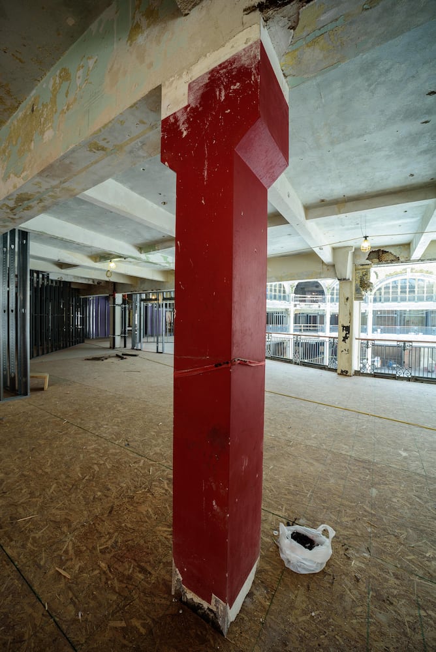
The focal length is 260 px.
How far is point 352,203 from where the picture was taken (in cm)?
456

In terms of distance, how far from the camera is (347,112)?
252 cm

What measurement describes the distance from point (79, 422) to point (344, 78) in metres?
4.83

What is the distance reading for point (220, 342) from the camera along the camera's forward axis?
1.17m

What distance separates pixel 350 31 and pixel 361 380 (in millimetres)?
7256

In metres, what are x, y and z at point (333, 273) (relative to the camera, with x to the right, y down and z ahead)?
(3.49, -1.59, 7.86)

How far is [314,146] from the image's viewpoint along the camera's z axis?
10.1 ft

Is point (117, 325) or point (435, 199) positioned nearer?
point (435, 199)

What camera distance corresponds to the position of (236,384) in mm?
1188

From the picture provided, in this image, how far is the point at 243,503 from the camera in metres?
1.31

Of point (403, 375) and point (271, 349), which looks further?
point (271, 349)

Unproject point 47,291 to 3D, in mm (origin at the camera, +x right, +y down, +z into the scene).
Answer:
(-7361, -1512, 11242)

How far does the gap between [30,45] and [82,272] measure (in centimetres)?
944

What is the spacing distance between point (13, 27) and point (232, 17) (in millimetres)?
1631

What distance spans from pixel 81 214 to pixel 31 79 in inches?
122

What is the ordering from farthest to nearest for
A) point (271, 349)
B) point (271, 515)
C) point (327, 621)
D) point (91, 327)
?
point (91, 327) > point (271, 349) > point (271, 515) > point (327, 621)

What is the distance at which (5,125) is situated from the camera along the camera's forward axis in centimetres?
270

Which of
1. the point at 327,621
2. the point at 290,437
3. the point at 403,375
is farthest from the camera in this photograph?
the point at 403,375

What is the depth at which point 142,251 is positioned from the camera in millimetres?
7594

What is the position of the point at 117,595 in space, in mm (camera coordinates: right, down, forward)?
(-540, 1445, 1391)

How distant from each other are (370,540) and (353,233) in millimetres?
6025

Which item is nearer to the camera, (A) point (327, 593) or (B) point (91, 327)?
(A) point (327, 593)

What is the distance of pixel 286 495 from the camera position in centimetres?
225
